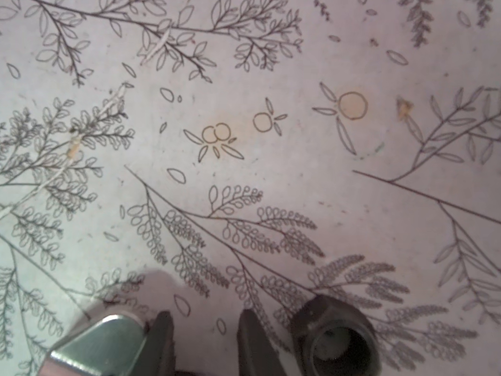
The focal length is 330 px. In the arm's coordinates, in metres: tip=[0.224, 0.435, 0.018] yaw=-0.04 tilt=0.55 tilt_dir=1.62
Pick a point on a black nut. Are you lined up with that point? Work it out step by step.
Black nut: at (324, 363)
Spot straight below the gripper: (203, 324)
Gap right in the picture ≈ 0.034 m
Gap up in the picture ≈ -0.008 m
Picture right, in the arm's axes = (cos(yaw), sin(yaw)) = (cos(-0.04), sin(-0.04)) = (0.999, -0.040)
Picture up, in the arm's axes = (-sin(yaw), cos(yaw)) = (0.040, 0.999)
Move = gap right × picture right + gap up × picture up = 0.034 × (0.999, -0.040) + (-0.008) × (0.040, 0.999) = (0.034, -0.009) m
New position = tip + move = (0.224, 0.435) + (0.034, -0.009) = (0.258, 0.426) m
Length of the move = √(0.034² + (-0.009)²) = 0.035 m
Lined up (within 0.02 m)? 0.035 ≥ 0.02, so no
